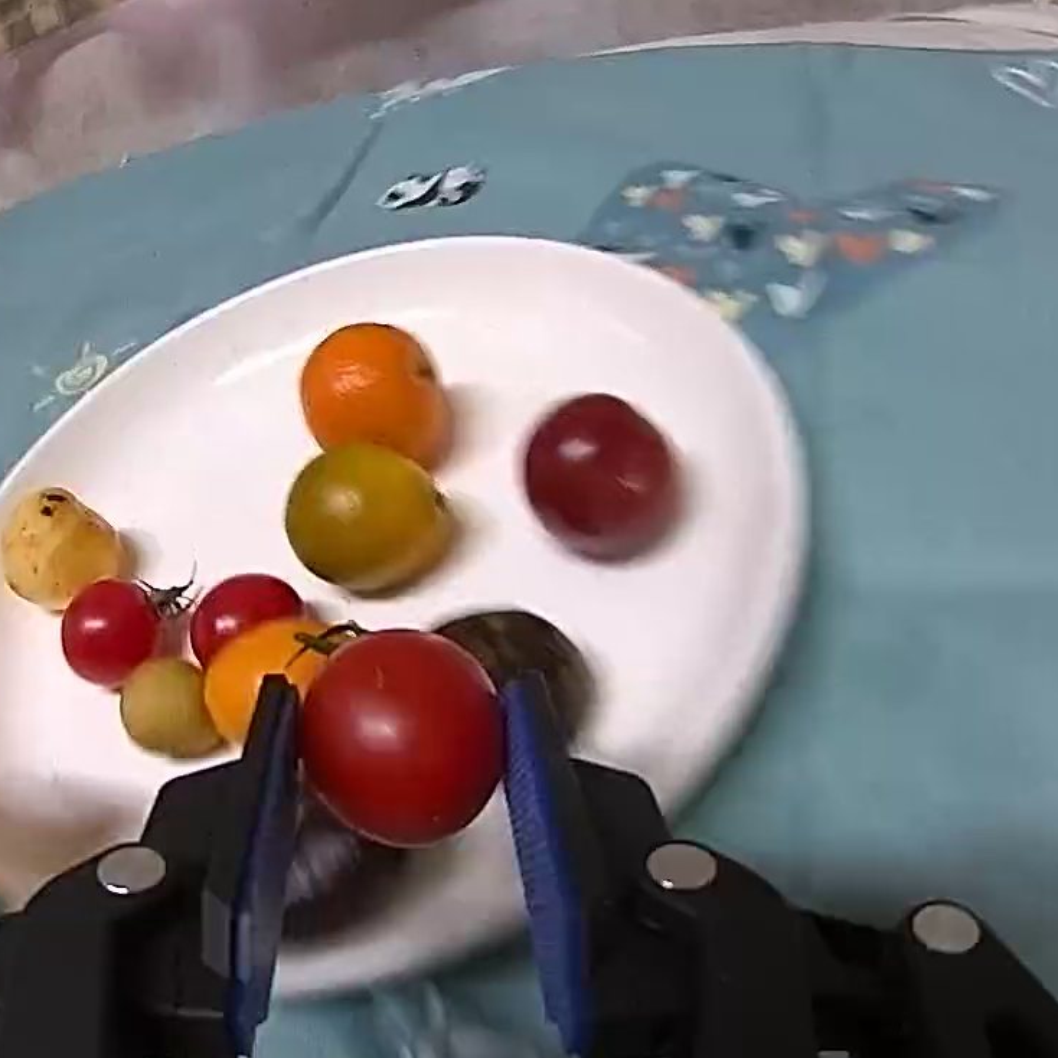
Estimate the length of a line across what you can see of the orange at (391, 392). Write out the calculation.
Actual size: about 4.3 cm
Opposite edges: (302, 375), (449, 404)
Apparent size = sqrt((449 - 302)^2 + (404 - 375)^2) = 150 px
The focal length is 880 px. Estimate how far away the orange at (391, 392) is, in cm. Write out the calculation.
Distance = focal length * actual size / apparent size = 880 * 4.3 / 150 = 25.2 cm
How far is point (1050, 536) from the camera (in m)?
0.166
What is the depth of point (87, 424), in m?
0.309
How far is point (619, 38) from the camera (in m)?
0.884
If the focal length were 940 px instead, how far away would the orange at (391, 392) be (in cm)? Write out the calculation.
Distance = focal length * actual size / apparent size = 940 * 4.3 / 150 = 26.9 cm
